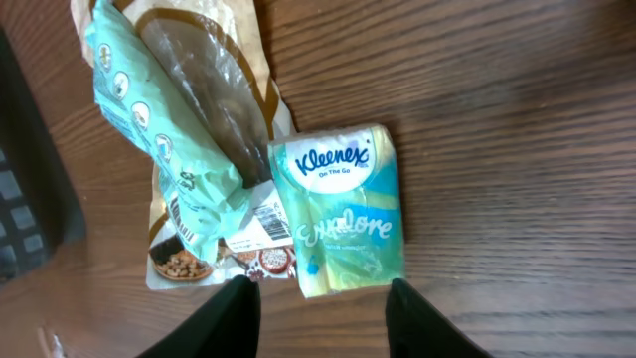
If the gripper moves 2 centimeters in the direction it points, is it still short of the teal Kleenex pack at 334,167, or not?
yes
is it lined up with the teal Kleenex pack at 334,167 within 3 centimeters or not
yes
